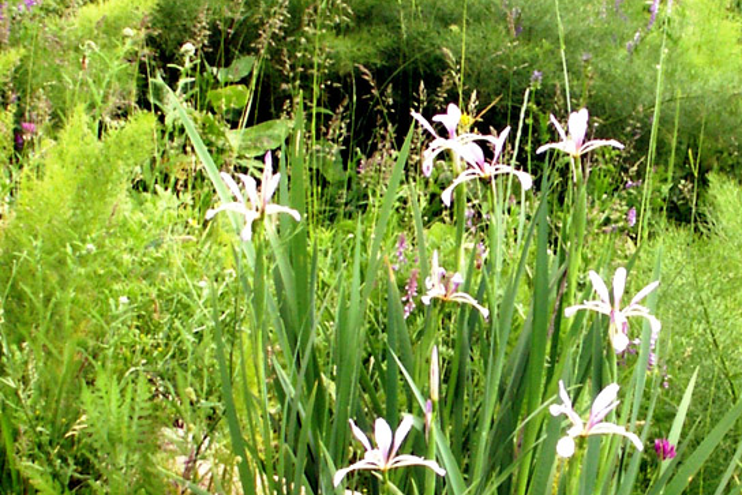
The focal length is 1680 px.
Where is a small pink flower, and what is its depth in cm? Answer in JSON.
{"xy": [253, 198], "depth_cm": 175.4}
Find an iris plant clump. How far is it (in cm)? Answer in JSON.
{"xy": [458, 449], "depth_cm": 198.5}
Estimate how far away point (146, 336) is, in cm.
231.4
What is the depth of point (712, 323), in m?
2.481
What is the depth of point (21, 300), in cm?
223.6
